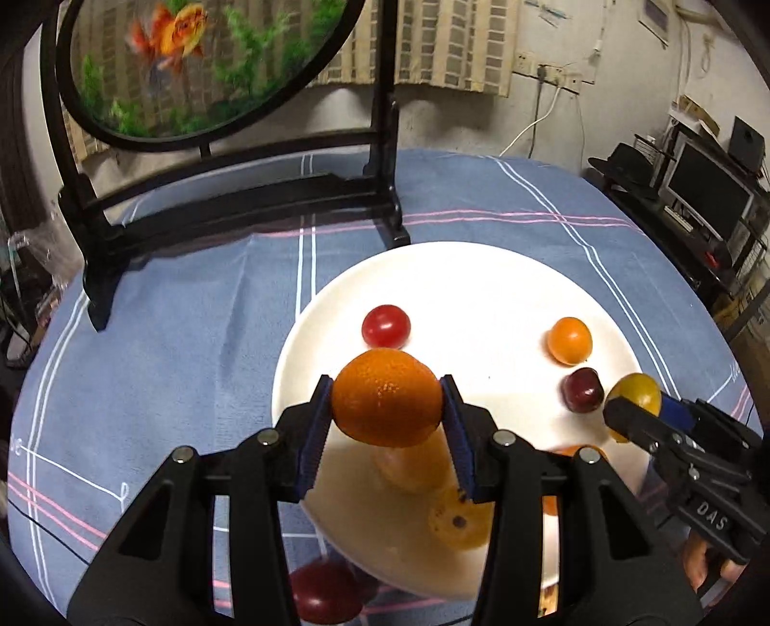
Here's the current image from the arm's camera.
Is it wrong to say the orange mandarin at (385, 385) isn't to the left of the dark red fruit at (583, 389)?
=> yes
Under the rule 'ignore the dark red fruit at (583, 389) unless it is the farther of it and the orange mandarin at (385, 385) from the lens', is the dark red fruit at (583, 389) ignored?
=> no
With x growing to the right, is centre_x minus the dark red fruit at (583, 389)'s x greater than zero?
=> no
